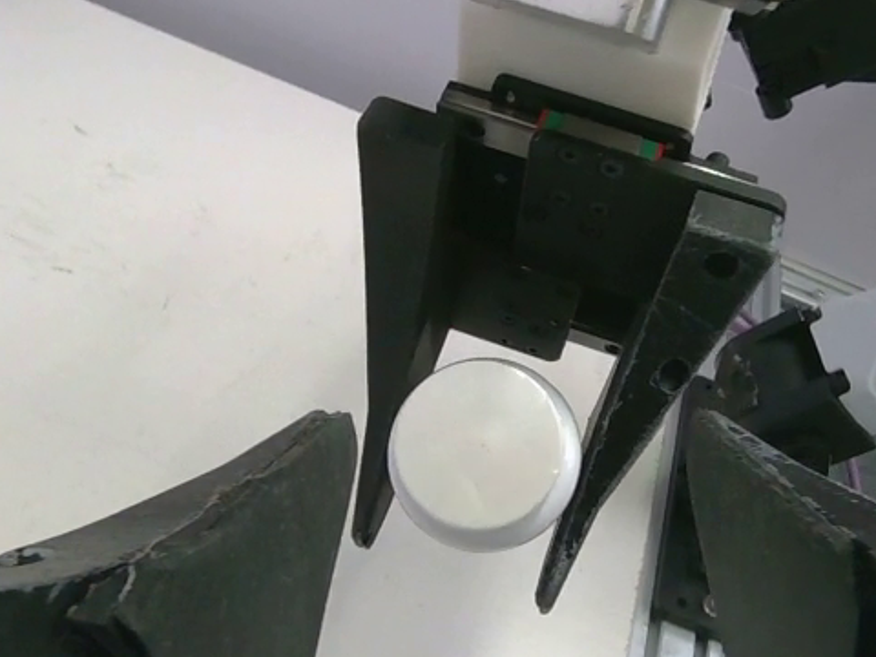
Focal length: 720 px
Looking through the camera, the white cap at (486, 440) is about 164 mm away.
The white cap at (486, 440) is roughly 44 mm across.
